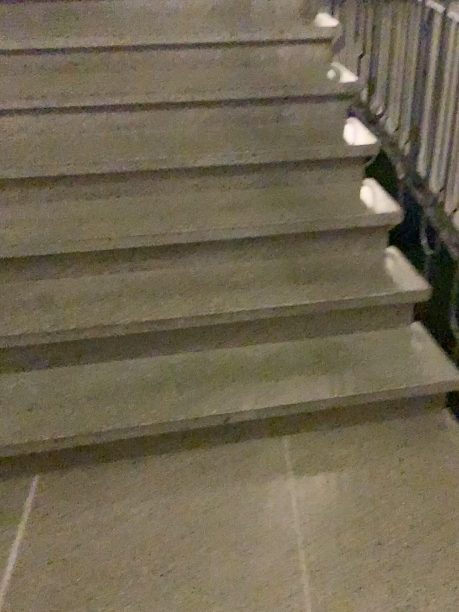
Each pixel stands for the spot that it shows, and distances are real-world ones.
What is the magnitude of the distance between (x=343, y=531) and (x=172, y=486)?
0.50 meters

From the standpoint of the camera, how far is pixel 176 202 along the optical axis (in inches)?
102

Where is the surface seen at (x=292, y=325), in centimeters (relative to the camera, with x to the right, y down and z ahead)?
(21, 7, 244)

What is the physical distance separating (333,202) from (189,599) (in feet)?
4.89

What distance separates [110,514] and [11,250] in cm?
101

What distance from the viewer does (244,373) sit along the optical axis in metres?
2.27

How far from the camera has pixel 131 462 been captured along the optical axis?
2.13 meters

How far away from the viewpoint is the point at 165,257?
2.54 metres

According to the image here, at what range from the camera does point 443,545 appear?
1822 millimetres

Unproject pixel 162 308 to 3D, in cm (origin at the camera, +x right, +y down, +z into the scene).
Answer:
(-22, 1, 238)

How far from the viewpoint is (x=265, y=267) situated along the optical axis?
2485 millimetres

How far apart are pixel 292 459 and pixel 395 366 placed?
1.51 feet

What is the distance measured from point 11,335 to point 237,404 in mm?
733

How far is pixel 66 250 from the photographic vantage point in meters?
2.51

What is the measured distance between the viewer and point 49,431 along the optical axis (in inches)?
82.6

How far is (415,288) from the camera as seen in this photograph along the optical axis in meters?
2.43

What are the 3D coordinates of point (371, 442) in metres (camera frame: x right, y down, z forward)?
(0.43, 0.42, 2.19)
